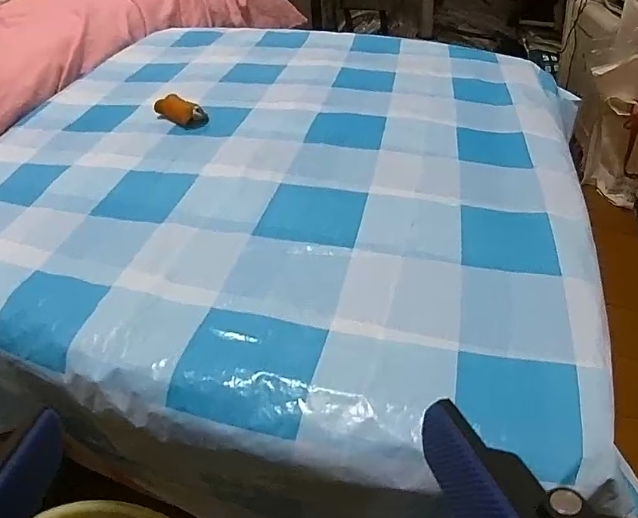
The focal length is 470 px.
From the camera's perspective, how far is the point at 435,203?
0.893 feet

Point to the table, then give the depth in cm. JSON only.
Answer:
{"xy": [319, 245], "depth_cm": 24.5}

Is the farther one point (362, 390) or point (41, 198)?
point (41, 198)

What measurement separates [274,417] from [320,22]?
1.527 meters

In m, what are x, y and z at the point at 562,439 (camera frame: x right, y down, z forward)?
(0.098, 0.067, 0.155)

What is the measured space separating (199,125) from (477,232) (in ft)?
0.759

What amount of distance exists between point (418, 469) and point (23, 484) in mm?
131

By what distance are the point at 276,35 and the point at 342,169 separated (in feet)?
1.070

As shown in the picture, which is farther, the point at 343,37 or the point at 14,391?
the point at 343,37

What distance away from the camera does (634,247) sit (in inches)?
35.20

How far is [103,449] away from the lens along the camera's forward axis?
9.77 inches

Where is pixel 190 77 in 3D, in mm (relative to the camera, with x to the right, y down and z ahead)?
(-125, -188, 439)

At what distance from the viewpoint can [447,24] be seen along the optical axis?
4.865ft

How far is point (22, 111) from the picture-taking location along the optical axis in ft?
1.277

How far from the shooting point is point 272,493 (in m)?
0.200

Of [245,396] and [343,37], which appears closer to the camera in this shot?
[245,396]

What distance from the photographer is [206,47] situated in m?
0.512

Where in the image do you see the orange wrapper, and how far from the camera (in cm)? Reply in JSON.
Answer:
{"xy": [181, 109], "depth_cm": 35.2}

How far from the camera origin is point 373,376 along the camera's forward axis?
18.2cm
